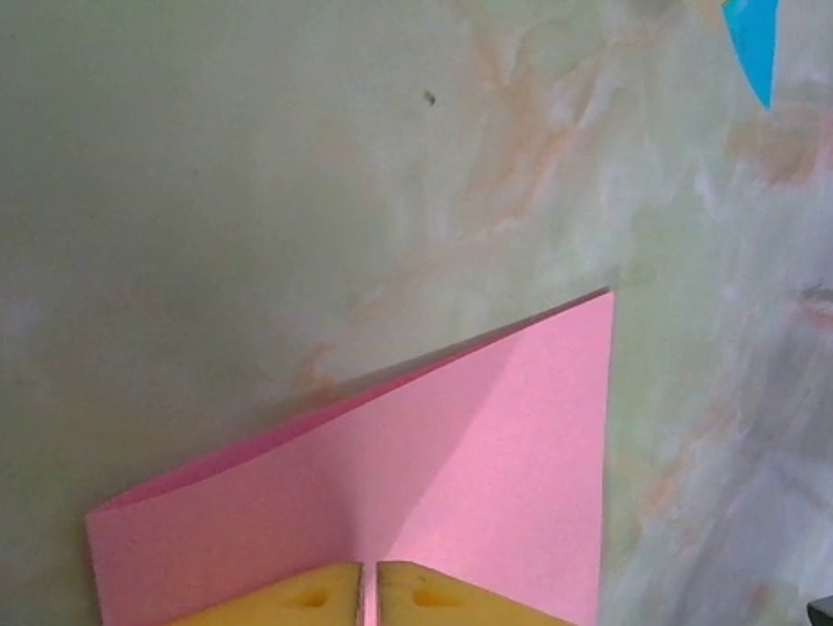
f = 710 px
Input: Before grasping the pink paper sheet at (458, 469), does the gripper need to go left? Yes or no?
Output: no
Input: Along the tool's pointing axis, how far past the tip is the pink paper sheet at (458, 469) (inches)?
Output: 0.5 inches
